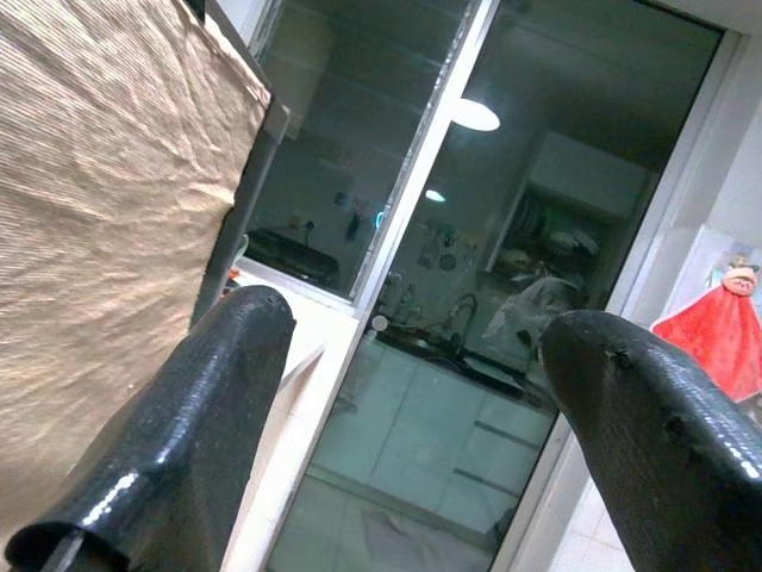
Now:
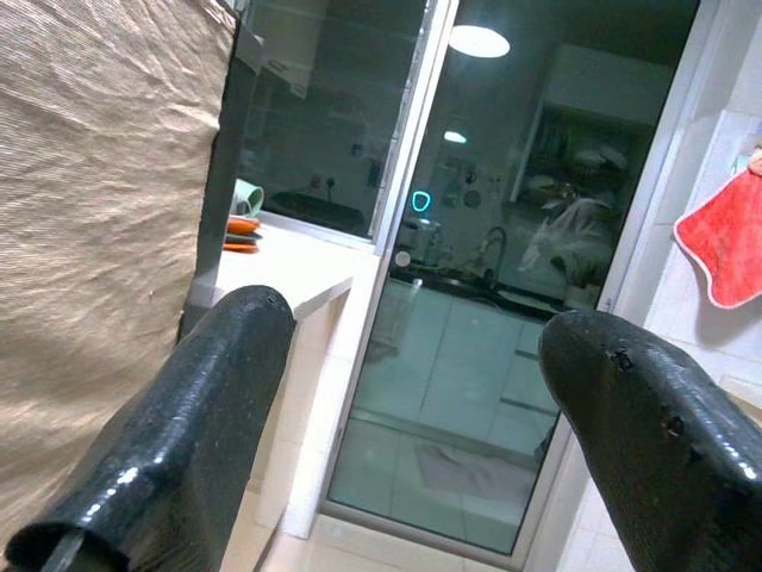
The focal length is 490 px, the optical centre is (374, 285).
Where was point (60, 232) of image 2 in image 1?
[42, 339]
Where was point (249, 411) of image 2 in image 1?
on the gripper
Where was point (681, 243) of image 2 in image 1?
hidden
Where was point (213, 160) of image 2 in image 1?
[221, 235]
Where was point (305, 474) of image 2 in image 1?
[243, 540]
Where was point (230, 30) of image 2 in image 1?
[264, 105]
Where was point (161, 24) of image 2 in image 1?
[199, 103]
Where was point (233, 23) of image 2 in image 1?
[269, 98]
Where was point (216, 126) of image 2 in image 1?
[230, 202]
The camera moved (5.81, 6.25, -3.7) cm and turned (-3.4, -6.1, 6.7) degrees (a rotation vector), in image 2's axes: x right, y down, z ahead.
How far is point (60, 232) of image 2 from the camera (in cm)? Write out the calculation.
Match in image 1: (42, 339)
Lens distortion: small
Corrected for the turn = (42, 339) rotated by (3.4, 6.1, -6.7) degrees = (121, 340)
Disparity in y = 340 - 232 = 108 px
Pixels from centre = 340 - 285 = 55 px
Depth = (focal length · move down - pixels from centre · move ahead) / disparity = (490 · 6.25 - 55 · (-3.7)) / 108 = (3062.5 - (-203.5)) / 108 = 3266 / 108 = 30.2 cm
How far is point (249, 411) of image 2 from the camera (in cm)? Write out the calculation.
Match in image 1: it moves with the camera, so can't triangulate
Depth ≈ 8.2 cm
